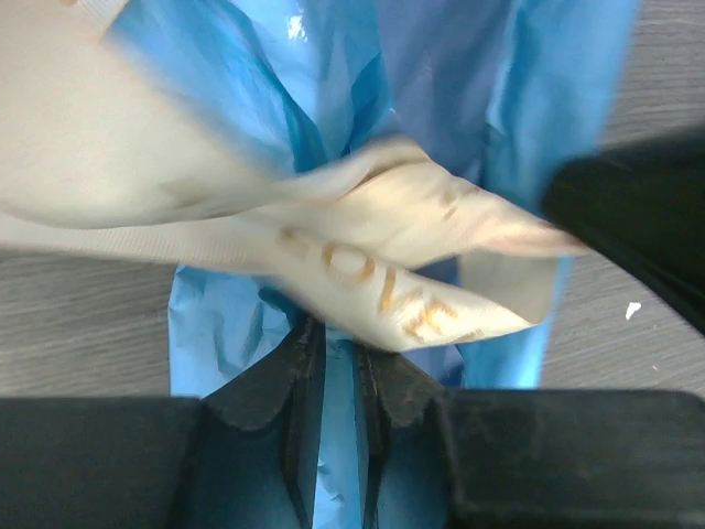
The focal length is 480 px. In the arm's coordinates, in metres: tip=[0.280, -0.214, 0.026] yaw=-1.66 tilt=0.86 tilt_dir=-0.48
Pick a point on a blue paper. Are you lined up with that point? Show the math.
Blue paper: pixel (481, 76)
Going straight down, the gripper lands at: (322, 318)
Offset right in the image ~ 0.036 m
Offset up in the image ~ 0.073 m
Image right, in the arm's axes = (cos(yaw), sin(yaw)) = (cos(-1.66), sin(-1.66)) = (-0.089, -0.996)
Image up, in the arm's axes = (-sin(yaw), cos(yaw)) = (0.996, -0.089)
Move = offset right * image right + offset up * image up = 0.036 * (-0.089, -0.996) + 0.073 * (0.996, -0.089) = (0.070, -0.042) m
Goal = tip + move = (0.280, -0.214) + (0.070, -0.042) = (0.350, -0.256) m
Length of the move = sqrt(0.070**2 + (-0.042)**2) = 0.082 m
Lined up (within 0.02 m)? 0.082 >= 0.02, so no
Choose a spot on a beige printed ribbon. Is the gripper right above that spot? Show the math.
Beige printed ribbon: pixel (63, 162)
Going straight down, the gripper lands at: (322, 318)
Offset right in the image ~ -0.074 m
Offset up in the image ~ 0.048 m
Image right, in the arm's axes = (cos(yaw), sin(yaw)) = (cos(-1.66), sin(-1.66)) = (-0.089, -0.996)
Image up, in the arm's axes = (-sin(yaw), cos(yaw)) = (0.996, -0.089)
Move = offset right * image right + offset up * image up = -0.074 * (-0.089, -0.996) + 0.048 * (0.996, -0.089) = (0.054, 0.069) m
Goal = tip + move = (0.280, -0.214) + (0.054, 0.069) = (0.334, -0.145) m
Length of the move = sqrt(0.054**2 + 0.069**2) = 0.088 m
Lined up (within 0.02 m)? 0.088 >= 0.02, so no
